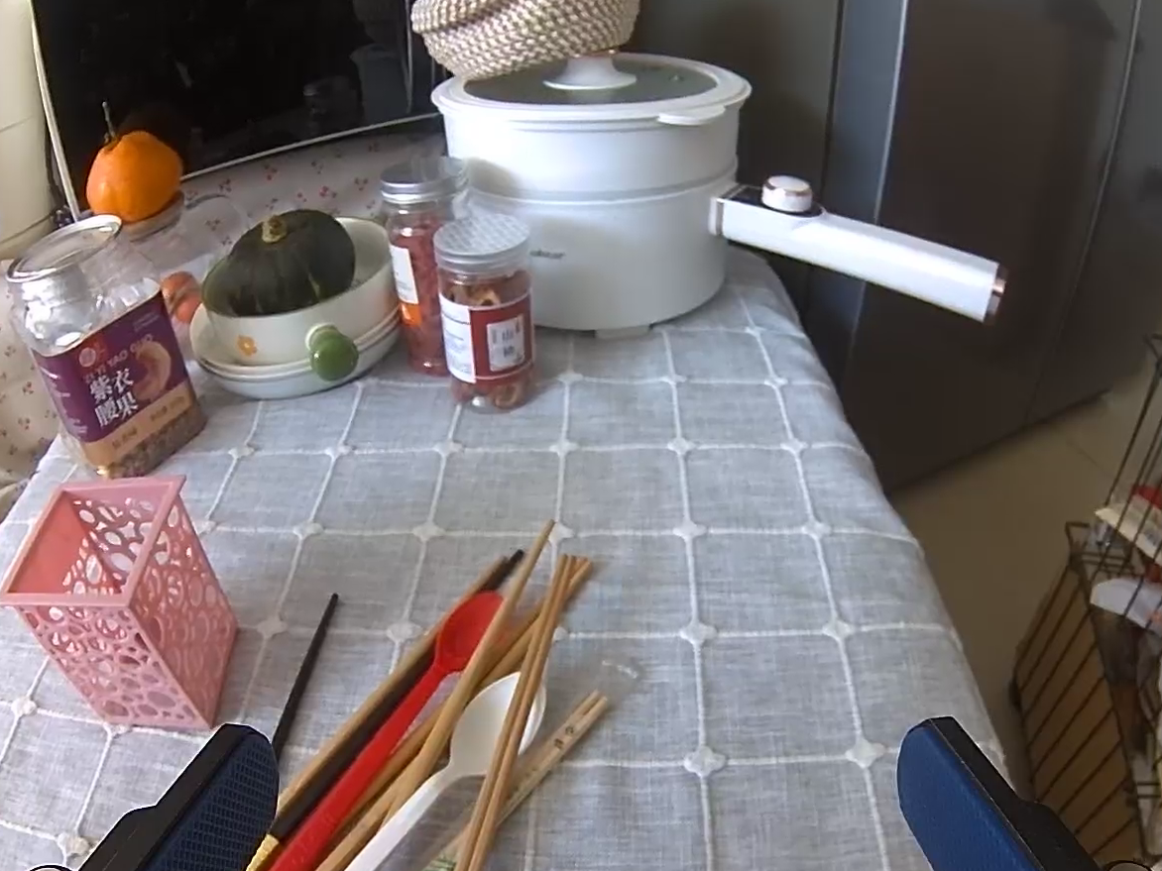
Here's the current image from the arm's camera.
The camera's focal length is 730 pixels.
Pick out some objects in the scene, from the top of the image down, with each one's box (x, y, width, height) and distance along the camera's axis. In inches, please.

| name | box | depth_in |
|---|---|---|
| white electric pot | [433, 54, 568, 278] | 17.4 |
| orange fruit | [85, 131, 97, 92] | 17.0 |
| clear plastic jar | [381, 157, 86, 218] | 16.7 |
| green pumpkin | [202, 209, 153, 108] | 17.9 |
| clear plastic jar | [433, 212, 102, 199] | 16.4 |
| jar with purple label | [6, 216, 199, 263] | 14.2 |
| wooden chopstick | [385, 519, 170, 297] | 12.5 |

